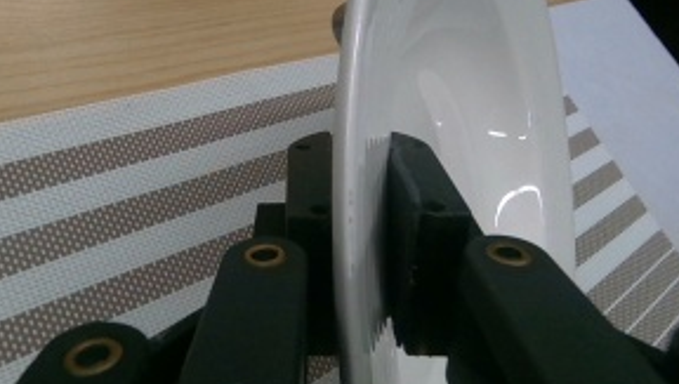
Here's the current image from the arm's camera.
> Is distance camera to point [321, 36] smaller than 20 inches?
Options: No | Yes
Yes
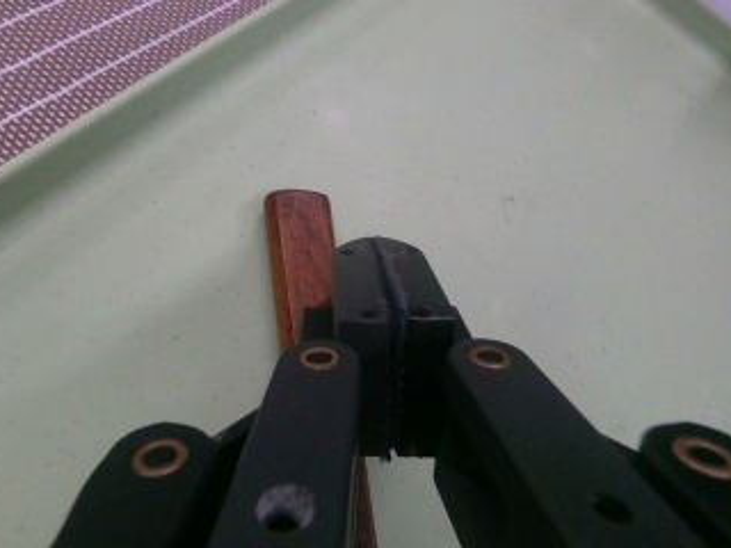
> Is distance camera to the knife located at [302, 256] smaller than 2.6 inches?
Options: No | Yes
No
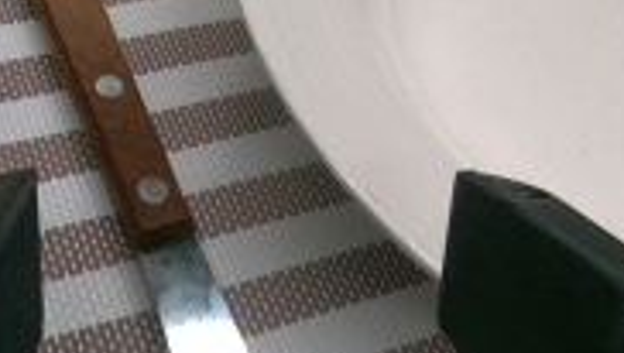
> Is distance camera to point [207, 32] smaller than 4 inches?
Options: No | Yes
No
